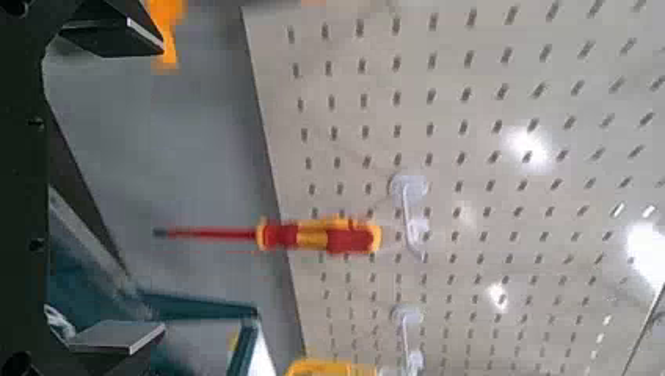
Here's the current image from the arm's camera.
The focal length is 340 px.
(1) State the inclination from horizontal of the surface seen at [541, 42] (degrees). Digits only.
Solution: 2
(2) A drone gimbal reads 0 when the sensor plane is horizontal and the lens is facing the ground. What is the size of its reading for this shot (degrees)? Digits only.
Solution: 29
